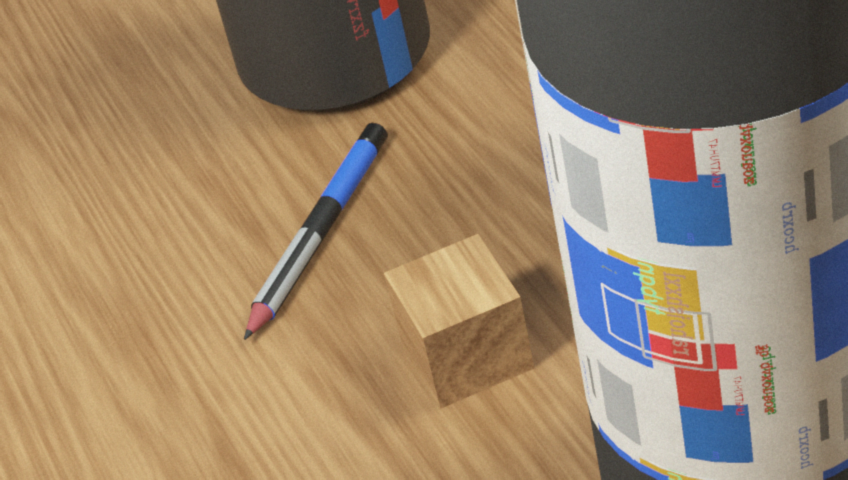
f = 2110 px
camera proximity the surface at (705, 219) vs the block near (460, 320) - The surface at (705, 219).
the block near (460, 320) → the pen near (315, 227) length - 8.1 centimetres.
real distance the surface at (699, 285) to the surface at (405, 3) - 23.8 centimetres.
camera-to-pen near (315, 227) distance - 61.0 centimetres.
